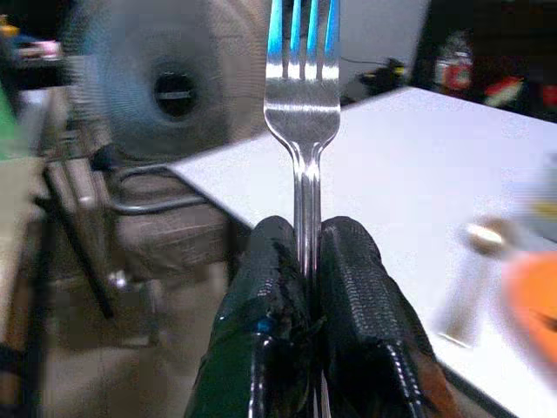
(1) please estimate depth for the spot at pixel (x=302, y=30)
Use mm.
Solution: 115 millimeters.
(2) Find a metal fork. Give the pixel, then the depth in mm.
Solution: (x=301, y=104), 114 millimeters
